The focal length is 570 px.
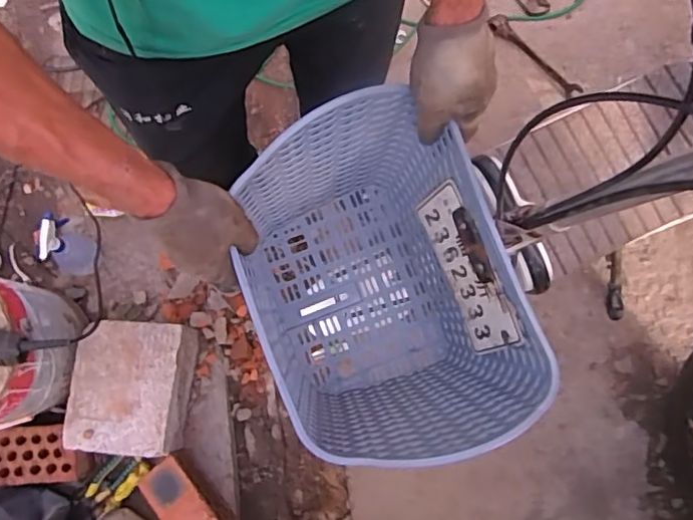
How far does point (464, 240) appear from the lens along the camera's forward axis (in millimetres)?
603

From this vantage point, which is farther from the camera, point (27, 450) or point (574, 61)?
point (574, 61)

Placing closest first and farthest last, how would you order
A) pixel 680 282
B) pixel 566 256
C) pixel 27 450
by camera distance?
pixel 566 256 → pixel 27 450 → pixel 680 282

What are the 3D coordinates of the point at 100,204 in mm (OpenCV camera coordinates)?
(-545, -123, 1240)

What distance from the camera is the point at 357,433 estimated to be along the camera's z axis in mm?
603

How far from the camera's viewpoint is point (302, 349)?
74.0 centimetres

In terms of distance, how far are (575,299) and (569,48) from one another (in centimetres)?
58.7

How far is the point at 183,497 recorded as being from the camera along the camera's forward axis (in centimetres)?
104.8

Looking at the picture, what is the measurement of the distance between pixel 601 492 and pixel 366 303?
0.75 meters

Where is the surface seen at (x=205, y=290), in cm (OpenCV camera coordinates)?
(-31.2, 6.7, 124.3)

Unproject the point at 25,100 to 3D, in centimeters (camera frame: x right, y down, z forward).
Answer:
(-22.1, -10.9, 38.3)

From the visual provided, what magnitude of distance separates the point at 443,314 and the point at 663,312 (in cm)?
72.1

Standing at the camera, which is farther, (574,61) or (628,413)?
(574,61)

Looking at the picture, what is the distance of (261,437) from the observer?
3.964 feet

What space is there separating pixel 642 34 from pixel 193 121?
116.9 cm

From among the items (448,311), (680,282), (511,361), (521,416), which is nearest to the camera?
(521,416)

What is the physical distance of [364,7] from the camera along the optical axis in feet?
2.14

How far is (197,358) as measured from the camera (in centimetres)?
120.7

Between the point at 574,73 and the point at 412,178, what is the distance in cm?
84.2

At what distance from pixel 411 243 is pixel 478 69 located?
0.942 ft

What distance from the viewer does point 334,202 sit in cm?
76.5

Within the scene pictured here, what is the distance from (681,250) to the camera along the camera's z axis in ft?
4.11

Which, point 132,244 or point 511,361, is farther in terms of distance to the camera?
point 132,244
